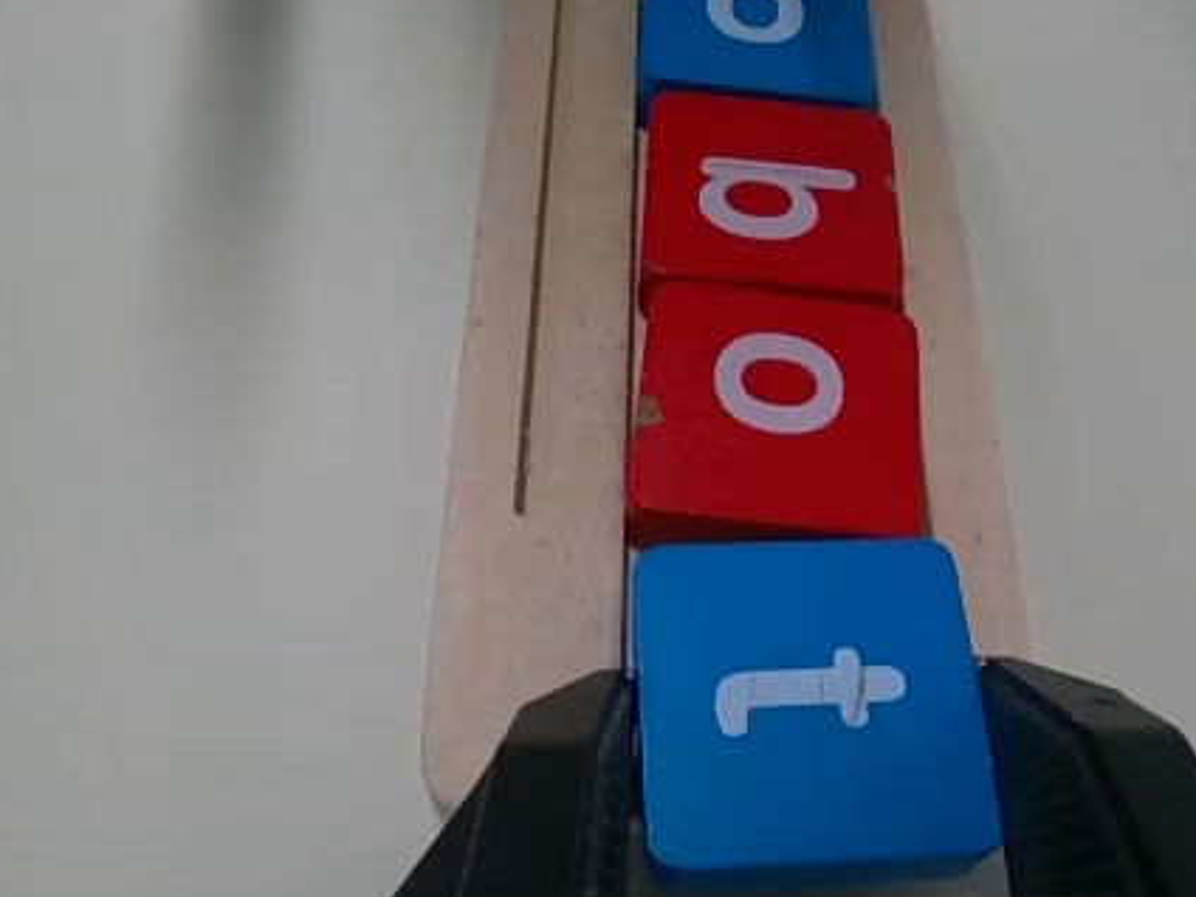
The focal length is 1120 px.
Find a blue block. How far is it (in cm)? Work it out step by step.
Pixel: (808, 684)
Edges: (641, 724), (981, 698)
Apparent size = sqrt((981 - 641)**2 + (724 - 698)**2) = 341 px
Real size ~ 3.0 cm
Depth = focal length * real size / apparent size = 1120 * 3.0 / 341 = 9.9 cm
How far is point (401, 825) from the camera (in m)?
0.112
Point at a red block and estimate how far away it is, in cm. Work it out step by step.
Pixel: (777, 413)
Edges: (638, 414), (918, 414)
Apparent size = 918 - 638 = 280 px
Real size ~ 3.1 cm
Depth = focal length * real size / apparent size = 1120 * 3.1 / 280 = 12.4 cm
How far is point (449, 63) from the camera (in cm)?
15.8
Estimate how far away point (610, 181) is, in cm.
14.3
